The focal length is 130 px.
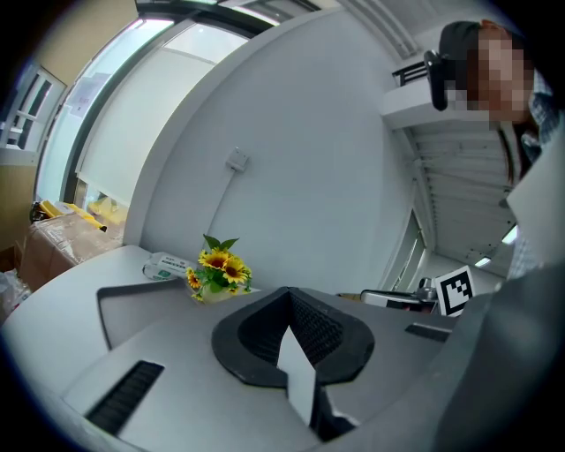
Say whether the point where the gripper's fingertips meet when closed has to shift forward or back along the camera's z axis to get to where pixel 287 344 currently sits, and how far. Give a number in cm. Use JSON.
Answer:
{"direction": "forward", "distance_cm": 20.8}

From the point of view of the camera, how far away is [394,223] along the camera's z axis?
50.30 inches

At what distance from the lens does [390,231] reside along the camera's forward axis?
1.265 metres

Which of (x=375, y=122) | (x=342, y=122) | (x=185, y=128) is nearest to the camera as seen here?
(x=185, y=128)

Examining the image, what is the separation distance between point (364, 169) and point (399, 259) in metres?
2.238

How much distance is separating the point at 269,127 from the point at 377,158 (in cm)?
94.8

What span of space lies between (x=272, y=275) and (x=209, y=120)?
0.834 meters

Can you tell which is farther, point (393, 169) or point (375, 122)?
point (393, 169)

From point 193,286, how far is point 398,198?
185.3cm

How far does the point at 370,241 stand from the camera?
3.574 ft

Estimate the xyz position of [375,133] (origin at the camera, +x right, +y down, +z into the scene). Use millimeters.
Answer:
(786, -788, 887)

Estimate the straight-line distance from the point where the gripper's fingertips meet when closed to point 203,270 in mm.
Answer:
327

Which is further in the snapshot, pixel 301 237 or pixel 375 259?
pixel 375 259

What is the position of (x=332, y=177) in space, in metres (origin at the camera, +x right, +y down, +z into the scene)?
(0.293, -0.288, 0.770)

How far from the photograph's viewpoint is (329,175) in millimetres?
758

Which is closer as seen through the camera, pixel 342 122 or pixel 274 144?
pixel 274 144

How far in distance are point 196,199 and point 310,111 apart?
76.2 centimetres

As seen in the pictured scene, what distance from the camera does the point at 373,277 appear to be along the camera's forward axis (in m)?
1.297

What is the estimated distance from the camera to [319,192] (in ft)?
2.455

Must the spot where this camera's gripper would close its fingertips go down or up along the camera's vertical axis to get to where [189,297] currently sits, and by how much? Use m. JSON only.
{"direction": "down", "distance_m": 0.161}

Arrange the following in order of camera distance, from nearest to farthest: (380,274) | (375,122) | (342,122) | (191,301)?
(191,301)
(342,122)
(375,122)
(380,274)

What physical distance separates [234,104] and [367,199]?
108.1 centimetres

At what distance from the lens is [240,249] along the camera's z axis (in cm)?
62.3

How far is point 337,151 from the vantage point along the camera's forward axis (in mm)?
752

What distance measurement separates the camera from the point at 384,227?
3.845 feet

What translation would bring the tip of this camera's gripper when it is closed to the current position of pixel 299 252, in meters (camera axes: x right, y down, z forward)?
(0.081, 0.114, 0.661)

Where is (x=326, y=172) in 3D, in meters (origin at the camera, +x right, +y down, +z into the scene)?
(0.247, -0.310, 0.744)
